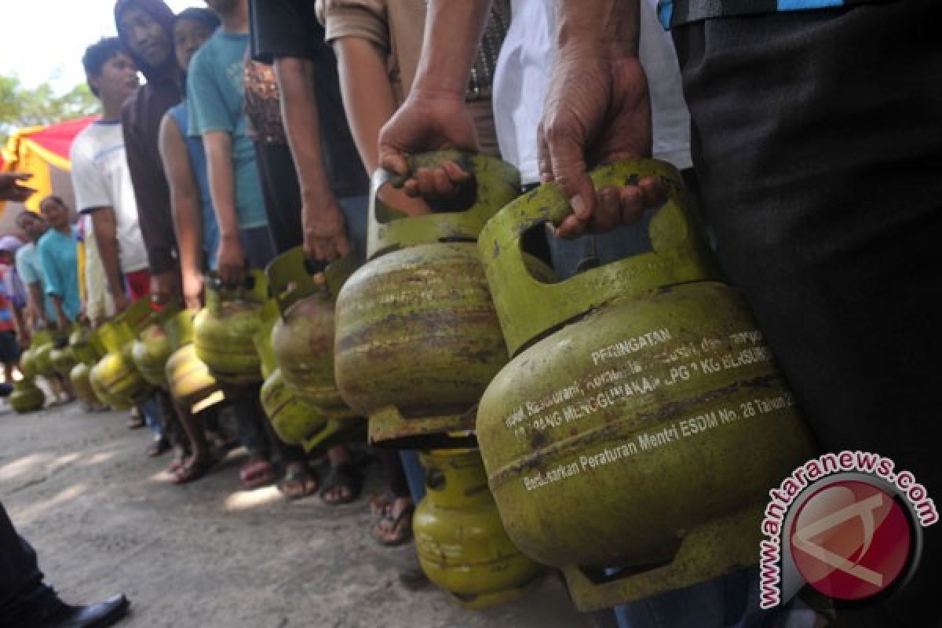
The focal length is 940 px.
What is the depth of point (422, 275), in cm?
117.6
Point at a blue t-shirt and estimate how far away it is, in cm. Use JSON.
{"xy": [226, 116], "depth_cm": 237.1}
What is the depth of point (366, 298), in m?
1.198
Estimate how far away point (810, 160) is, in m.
0.819
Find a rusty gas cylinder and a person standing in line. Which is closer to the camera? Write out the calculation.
Rusty gas cylinder: pixel (631, 409), depth: about 88.5 cm
Person standing in line: pixel (189, 215), depth: about 271.7 cm
Comparison: 88.5 < 271.7
Answer: rusty gas cylinder
